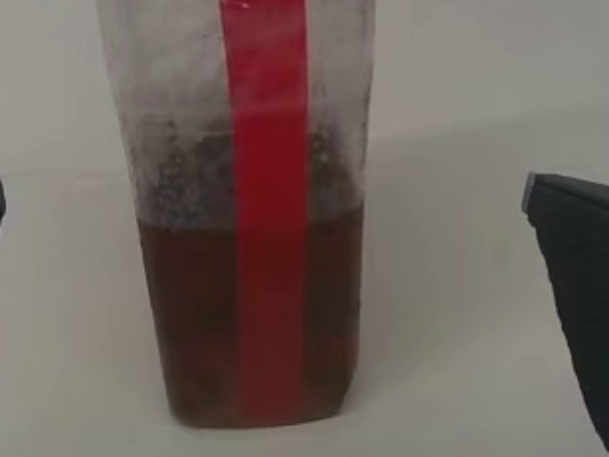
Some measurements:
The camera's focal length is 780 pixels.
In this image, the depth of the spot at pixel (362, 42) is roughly 12.3 centimeters.
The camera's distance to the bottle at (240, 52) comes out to 11.8 centimeters.
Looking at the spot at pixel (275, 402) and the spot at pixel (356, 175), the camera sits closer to the spot at pixel (356, 175).
